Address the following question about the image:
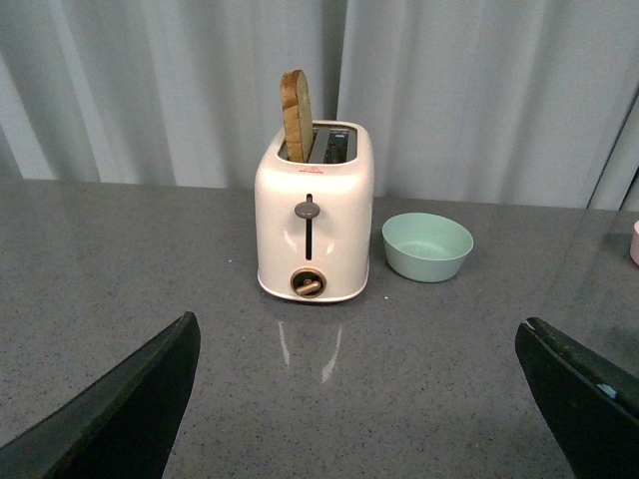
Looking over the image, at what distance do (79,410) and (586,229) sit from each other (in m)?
0.777

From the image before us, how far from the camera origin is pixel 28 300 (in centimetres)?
47.9

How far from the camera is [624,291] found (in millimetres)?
514

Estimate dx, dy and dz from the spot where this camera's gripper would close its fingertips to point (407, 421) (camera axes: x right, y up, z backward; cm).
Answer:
(6.9, -13.3, -24.5)

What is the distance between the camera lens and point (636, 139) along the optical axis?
634 mm

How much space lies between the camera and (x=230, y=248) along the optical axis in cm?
58.4

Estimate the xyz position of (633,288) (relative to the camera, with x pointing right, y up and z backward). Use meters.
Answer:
(0.413, -0.058, -0.519)

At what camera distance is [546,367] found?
8.8 cm

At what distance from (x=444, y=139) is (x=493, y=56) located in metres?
0.143

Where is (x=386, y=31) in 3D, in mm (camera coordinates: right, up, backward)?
(102, 321, -593)

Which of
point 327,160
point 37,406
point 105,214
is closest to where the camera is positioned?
point 37,406

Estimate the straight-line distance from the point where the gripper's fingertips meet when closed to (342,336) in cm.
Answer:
34.3

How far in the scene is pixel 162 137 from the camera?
2.383ft

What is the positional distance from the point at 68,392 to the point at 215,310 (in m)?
0.161

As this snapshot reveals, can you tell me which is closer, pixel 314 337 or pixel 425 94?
pixel 314 337

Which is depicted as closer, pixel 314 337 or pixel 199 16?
pixel 314 337

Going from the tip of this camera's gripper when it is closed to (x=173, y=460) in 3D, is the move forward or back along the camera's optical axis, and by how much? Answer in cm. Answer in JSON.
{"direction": "forward", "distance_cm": 21.1}

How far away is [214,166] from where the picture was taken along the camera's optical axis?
737 millimetres

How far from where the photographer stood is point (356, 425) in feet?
1.124

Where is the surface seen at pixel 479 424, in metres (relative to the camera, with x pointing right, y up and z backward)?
(0.140, -0.156, -0.345)

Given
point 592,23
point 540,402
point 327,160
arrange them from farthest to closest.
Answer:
point 592,23
point 327,160
point 540,402

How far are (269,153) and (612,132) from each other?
0.572 metres

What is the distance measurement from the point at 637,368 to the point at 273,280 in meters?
0.390

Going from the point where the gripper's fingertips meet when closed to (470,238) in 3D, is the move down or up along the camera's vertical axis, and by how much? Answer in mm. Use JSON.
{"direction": "up", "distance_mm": 31}

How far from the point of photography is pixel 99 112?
2.224 feet

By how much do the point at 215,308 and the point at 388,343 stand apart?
0.204 metres

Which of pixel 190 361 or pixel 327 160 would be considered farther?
pixel 327 160
